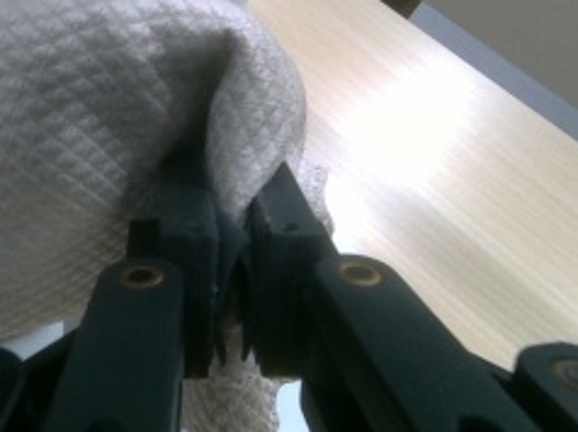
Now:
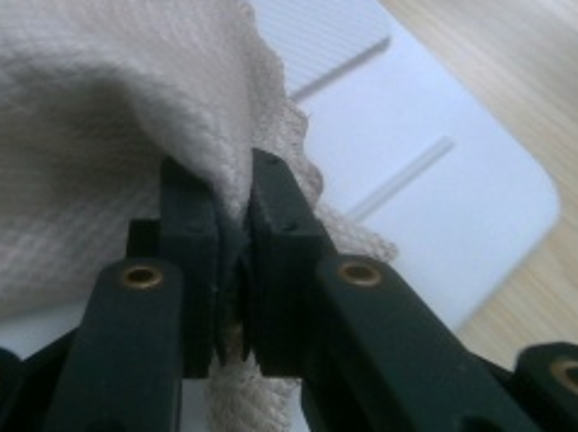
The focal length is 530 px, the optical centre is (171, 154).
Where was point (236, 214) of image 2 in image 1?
moved
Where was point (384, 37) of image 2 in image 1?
hidden
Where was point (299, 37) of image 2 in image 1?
hidden
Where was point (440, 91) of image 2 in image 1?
hidden
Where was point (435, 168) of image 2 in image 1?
hidden
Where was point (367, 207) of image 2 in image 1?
hidden
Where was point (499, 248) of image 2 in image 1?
hidden
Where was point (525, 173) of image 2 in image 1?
hidden
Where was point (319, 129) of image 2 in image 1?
hidden
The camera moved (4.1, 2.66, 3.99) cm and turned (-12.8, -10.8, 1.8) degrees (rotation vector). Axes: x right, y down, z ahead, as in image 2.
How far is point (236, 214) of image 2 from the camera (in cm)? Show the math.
In image 1: it moved, so can't triangulate
Depth by eye ≈ 8.4 cm
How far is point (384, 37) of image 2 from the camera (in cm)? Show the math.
In image 1: hidden, so can't triangulate
Depth by eye ≈ 17.8 cm
